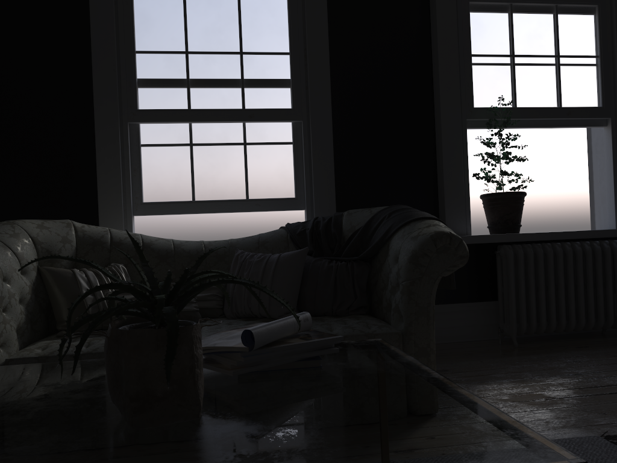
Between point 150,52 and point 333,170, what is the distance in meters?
1.70

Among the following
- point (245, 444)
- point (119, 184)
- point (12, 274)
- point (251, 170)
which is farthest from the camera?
point (251, 170)

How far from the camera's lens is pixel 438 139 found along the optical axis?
4544 millimetres

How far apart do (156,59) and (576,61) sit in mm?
3612

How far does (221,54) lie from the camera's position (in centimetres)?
426

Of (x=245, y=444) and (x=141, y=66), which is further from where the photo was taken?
(x=141, y=66)

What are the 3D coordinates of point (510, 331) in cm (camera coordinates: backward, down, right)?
(-433, 73, 164)

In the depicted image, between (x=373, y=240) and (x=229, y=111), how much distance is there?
1683 mm

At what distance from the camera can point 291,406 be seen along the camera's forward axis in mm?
1135

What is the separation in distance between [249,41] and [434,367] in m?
2.93

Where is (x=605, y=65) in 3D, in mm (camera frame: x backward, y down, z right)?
(-4747, -1570, 2637)

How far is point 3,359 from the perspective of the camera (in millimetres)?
2606

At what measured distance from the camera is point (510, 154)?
4626 millimetres

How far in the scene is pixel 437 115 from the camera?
4559 mm

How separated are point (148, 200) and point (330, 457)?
3671mm

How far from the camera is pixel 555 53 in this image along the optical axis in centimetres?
470

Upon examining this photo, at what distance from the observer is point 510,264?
431 cm

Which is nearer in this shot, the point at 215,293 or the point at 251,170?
the point at 215,293

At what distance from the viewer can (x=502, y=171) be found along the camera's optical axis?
4.27 meters

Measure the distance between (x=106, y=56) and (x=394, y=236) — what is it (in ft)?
8.60

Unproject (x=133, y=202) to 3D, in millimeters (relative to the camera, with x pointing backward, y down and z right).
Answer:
(-4177, -307, -1369)

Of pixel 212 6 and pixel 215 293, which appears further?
pixel 212 6

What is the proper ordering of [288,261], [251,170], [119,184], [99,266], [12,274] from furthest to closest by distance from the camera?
[251,170] > [119,184] > [288,261] > [12,274] > [99,266]
